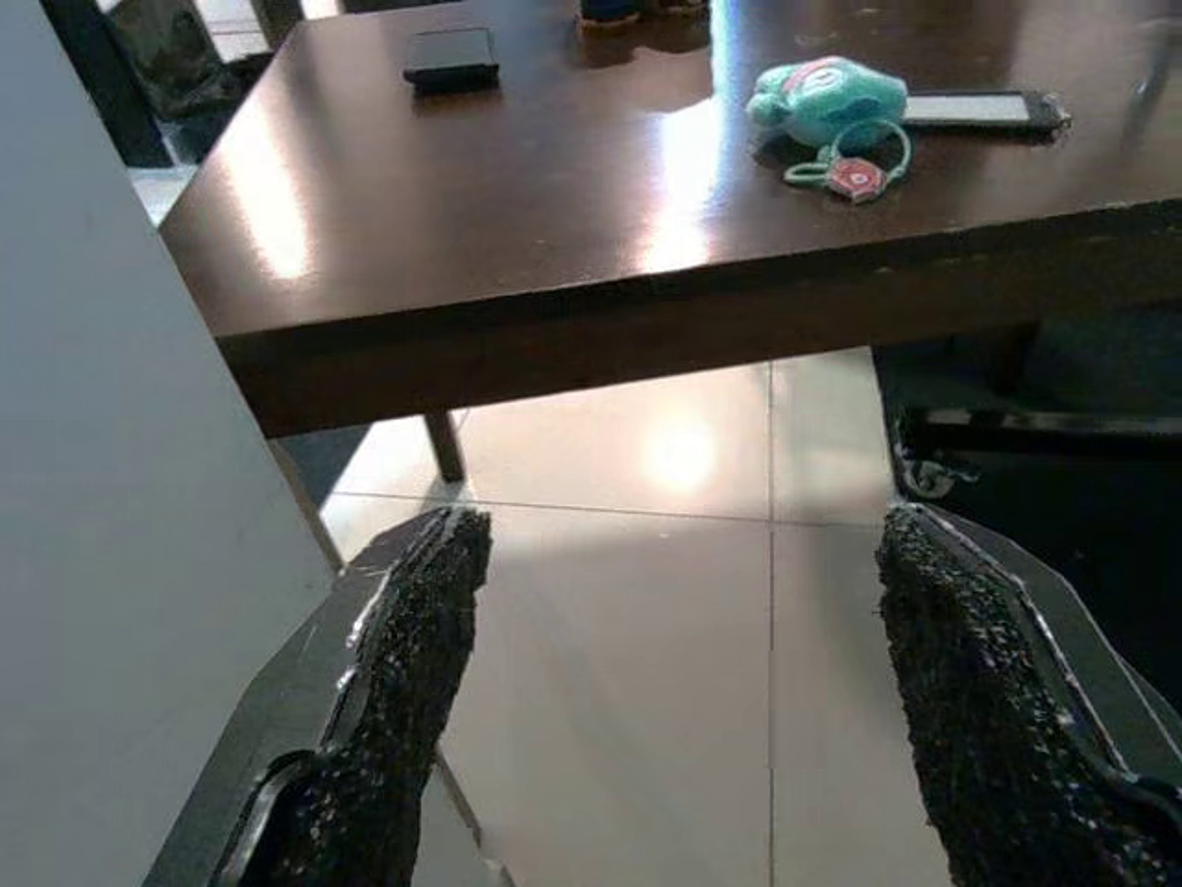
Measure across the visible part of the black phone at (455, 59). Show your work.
True size ≈ 7.8 cm
Edges: (406, 63), (494, 56)
Size in pixels = sqrt((494 - 406)^2 + (63 - 56)^2) = 88 px
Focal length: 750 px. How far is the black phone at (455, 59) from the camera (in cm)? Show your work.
Depth = focal length * true size / size in pixels = 750 * 7.8 / 88 = 66.5 cm
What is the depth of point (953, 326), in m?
0.394
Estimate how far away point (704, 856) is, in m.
0.805
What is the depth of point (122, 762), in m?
0.282
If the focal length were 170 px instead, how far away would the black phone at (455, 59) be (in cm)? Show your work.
Depth = focal length * true size / size in pixels = 170 * 7.8 / 88 = 15.1 cm
